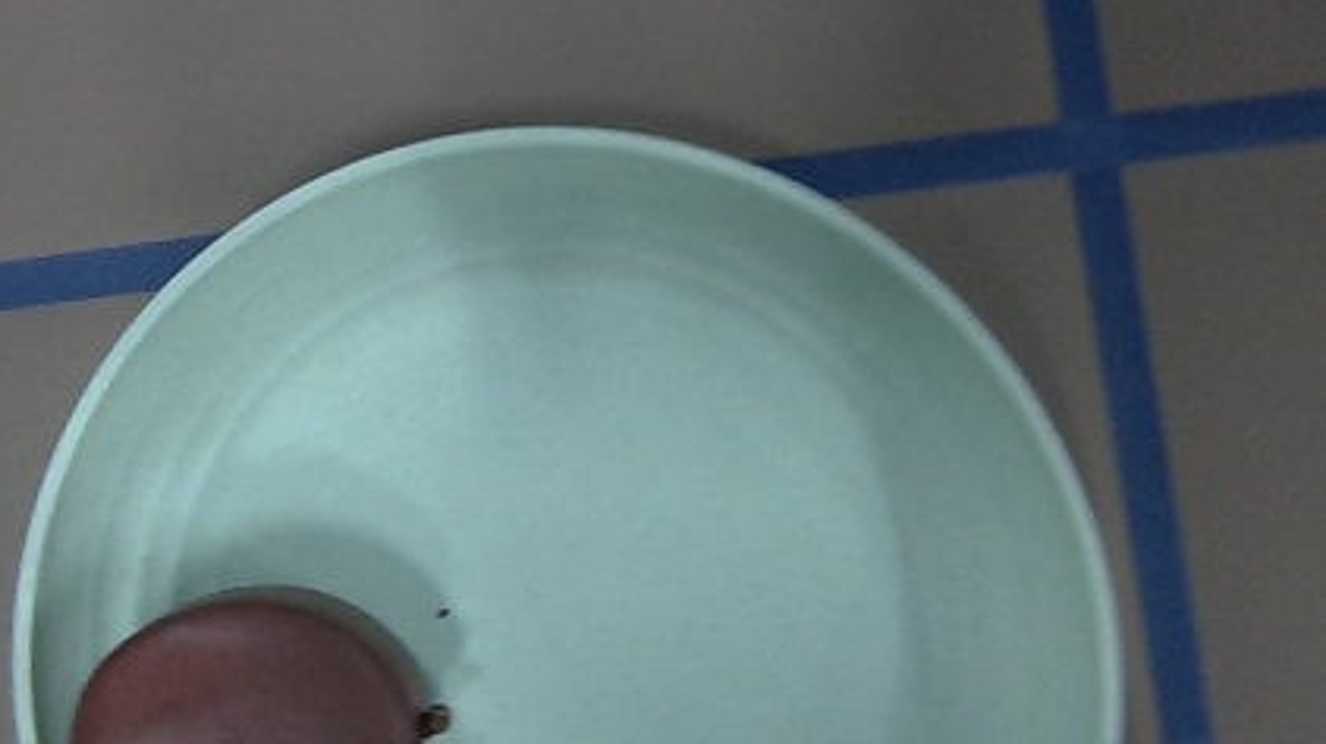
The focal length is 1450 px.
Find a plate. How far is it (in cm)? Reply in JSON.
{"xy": [714, 516], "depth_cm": 28.1}
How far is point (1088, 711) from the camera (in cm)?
25.8
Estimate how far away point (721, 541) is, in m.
0.281
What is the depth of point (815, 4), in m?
0.284
